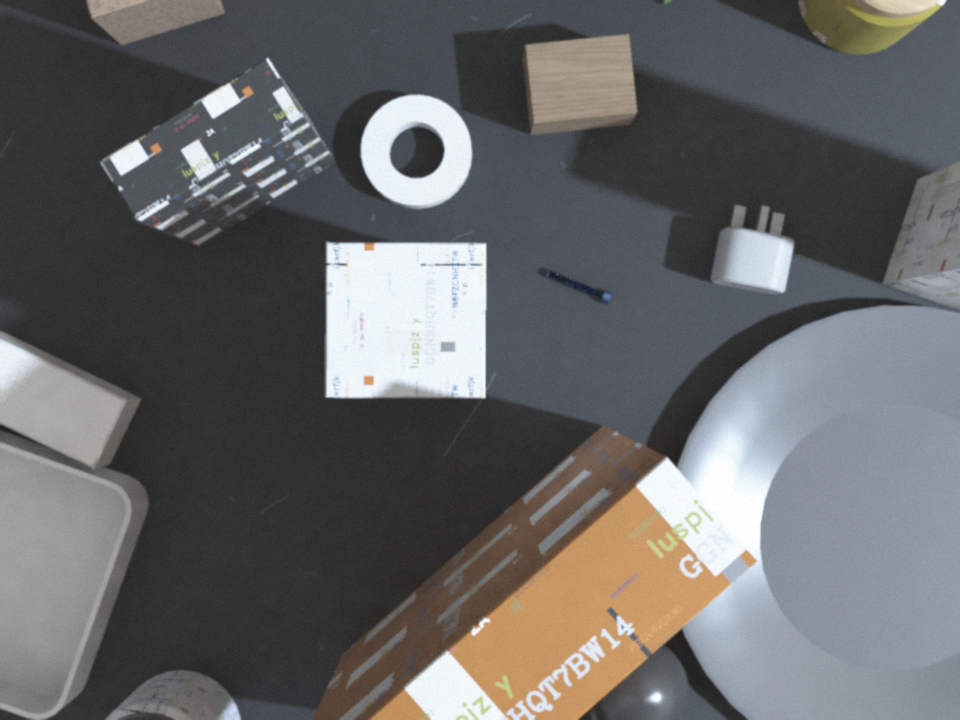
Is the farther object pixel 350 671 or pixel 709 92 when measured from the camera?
pixel 709 92

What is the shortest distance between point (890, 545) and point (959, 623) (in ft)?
0.194

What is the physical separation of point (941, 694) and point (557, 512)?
1.043 ft

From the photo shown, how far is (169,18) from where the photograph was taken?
888 mm

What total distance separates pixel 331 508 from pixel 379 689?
269 millimetres

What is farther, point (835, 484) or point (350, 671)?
point (835, 484)

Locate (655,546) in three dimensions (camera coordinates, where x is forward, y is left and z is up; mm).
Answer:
(603, -66, -70)

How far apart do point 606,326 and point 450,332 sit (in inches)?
8.65

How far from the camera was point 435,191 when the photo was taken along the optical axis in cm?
89.4

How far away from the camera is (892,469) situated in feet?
2.982

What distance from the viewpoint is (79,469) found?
872mm

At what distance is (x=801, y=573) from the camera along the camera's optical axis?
90.9 centimetres

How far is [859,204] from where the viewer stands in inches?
35.96

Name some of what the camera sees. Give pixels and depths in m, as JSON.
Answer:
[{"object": "plug", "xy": [753, 254], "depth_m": 0.875}, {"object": "block", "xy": [579, 84], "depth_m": 0.869}]

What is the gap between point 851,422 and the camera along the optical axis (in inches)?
35.79

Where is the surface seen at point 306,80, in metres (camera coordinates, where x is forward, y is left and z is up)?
(0.914, 0.099, 0.160)

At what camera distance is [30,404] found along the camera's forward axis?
2.867 feet
